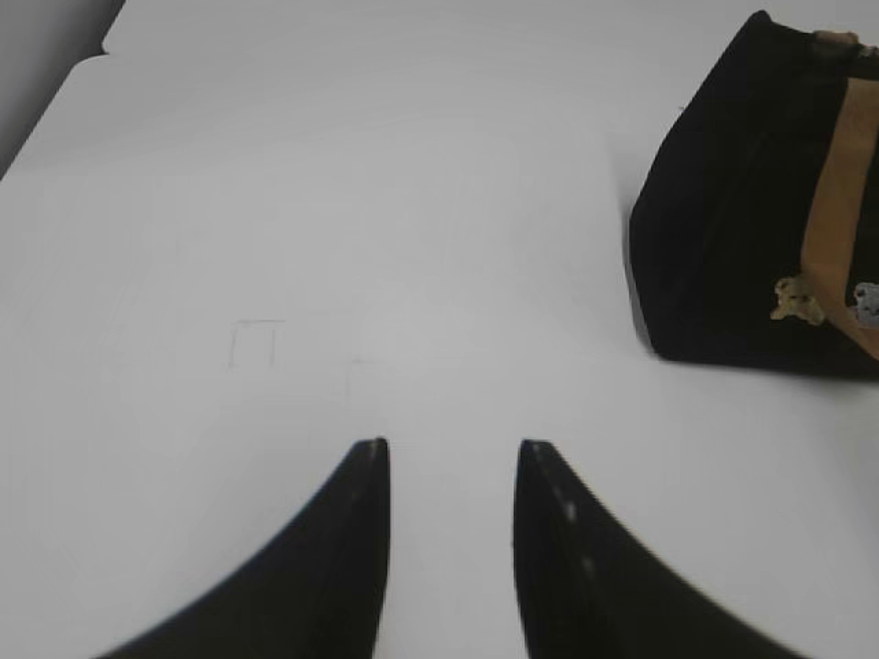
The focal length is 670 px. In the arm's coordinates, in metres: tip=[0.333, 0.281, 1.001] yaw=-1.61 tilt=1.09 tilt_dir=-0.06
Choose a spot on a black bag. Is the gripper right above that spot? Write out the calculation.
Black bag: pixel (749, 218)
Going straight down, the gripper lands: below the image
Offset right in the image ~ 0.154 m
Offset up in the image ~ 0.208 m
Image right, in the arm's axes = (cos(yaw), sin(yaw)) = (cos(-1.61), sin(-1.61)) = (-0.039, -0.999)
Image up, in the arm's axes = (-sin(yaw), cos(yaw)) = (0.999, -0.039)
Move = offset right * image right + offset up * image up = 0.154 * (-0.039, -0.999) + 0.208 * (0.999, -0.039) = (0.202, -0.162) m
New position = tip + move = (0.333, 0.281) + (0.202, -0.162) = (0.535, 0.119) m
Distance to move = sqrt(0.202**2 + (-0.162)**2) = 0.259 m
Lined up (within 0.02 m)? 0.259 >= 0.02, so no
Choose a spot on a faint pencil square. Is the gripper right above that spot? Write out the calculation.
Faint pencil square: pixel (257, 345)
Going straight down, the gripper lands: below the image
Offset right in the image ~ -0.112 m
Offset up in the image ~ 0.215 m
Image right, in the arm's axes = (cos(yaw), sin(yaw)) = (cos(-1.61), sin(-1.61)) = (-0.039, -0.999)
Image up, in the arm's axes = (-sin(yaw), cos(yaw)) = (0.999, -0.039)
Move = offset right * image right + offset up * image up = -0.112 * (-0.039, -0.999) + 0.215 * (0.999, -0.039) = (0.219, 0.104) m
New position = tip + move = (0.333, 0.281) + (0.219, 0.104) = (0.552, 0.385) m
Distance to move = sqrt(0.219**2 + 0.104**2) = 0.242 m
Lined up (within 0.02 m)? 0.242 >= 0.02, so no
